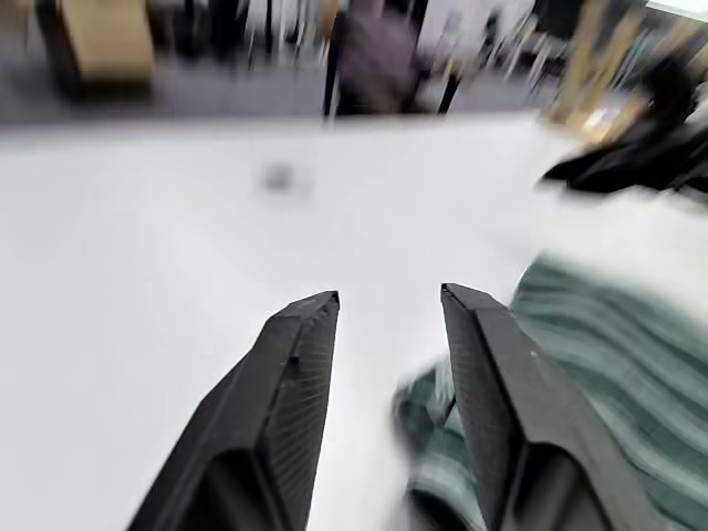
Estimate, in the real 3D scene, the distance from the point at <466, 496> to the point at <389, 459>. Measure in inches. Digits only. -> 1.7
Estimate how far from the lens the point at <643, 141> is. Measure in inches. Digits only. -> 11.0
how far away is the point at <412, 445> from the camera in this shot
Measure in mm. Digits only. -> 194
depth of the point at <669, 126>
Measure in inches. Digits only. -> 10.7
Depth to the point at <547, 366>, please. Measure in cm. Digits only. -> 6.1
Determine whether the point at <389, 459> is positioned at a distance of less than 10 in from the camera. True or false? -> True
